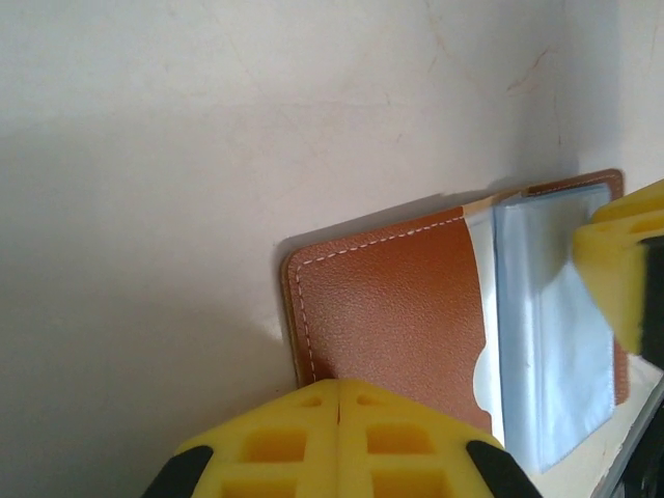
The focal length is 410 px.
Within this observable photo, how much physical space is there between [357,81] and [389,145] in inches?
0.70

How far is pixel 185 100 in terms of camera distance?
0.234ft

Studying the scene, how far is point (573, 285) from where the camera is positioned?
0.145 m

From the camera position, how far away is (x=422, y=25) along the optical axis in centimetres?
10.8

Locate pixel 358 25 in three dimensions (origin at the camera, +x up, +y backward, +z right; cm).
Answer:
(5.2, -9.4, 0.6)

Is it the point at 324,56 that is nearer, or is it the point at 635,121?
the point at 324,56

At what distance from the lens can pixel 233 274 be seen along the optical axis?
80 mm

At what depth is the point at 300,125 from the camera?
3.41 inches

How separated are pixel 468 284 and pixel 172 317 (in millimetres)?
85

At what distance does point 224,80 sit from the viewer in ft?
0.247

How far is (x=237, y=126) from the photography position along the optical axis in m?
0.078

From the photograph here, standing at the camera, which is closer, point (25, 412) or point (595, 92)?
point (25, 412)

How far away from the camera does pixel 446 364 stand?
117 millimetres

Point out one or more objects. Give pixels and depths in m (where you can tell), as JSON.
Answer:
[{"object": "leather cover", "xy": [384, 301], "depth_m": 0.101}, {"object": "clear pockets", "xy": [550, 342]}]

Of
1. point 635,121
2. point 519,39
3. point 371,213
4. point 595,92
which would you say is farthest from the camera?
point 635,121

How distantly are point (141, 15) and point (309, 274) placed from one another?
5.5 centimetres

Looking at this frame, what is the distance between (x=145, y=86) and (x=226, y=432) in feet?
0.194

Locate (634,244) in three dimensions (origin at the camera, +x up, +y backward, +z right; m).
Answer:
(0.001, -0.106, 0.079)
